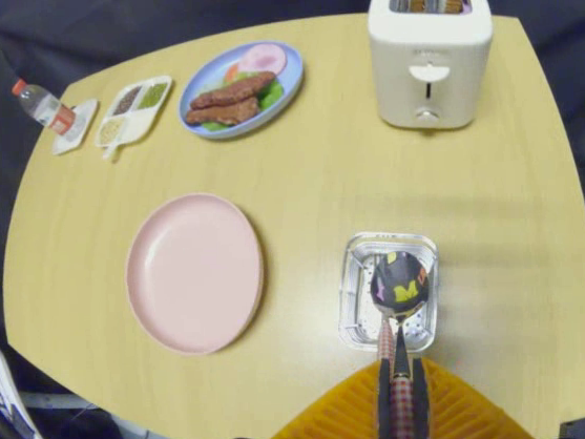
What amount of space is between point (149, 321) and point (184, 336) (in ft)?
0.184

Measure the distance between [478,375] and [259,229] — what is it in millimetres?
304

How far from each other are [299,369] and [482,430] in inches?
11.32

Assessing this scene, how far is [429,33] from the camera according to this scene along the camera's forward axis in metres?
0.240

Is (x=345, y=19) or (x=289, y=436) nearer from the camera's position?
(x=289, y=436)

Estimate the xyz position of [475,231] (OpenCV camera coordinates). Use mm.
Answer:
(193, 16, 324)

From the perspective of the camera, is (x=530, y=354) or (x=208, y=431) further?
(x=208, y=431)

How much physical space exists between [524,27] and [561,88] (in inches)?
9.86

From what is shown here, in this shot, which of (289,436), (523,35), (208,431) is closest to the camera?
(289,436)

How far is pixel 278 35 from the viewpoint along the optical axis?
553mm

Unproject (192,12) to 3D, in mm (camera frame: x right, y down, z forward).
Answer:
(-294, -529, 621)

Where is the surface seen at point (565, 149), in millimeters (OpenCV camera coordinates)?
(338, -108, 319)

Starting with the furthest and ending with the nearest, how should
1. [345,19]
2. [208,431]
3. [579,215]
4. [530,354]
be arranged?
[345,19]
[208,431]
[579,215]
[530,354]

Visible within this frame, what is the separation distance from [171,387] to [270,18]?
0.793 meters

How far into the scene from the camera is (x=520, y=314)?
0.274 meters

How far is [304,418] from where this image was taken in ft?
0.306

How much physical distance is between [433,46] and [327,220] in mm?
238

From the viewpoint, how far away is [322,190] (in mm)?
400

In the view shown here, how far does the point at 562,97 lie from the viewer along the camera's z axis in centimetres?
63.3

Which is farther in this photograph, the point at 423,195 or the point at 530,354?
the point at 423,195

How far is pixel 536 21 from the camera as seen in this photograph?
0.467 m

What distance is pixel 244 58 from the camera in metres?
0.512

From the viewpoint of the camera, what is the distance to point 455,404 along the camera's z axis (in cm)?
8.8
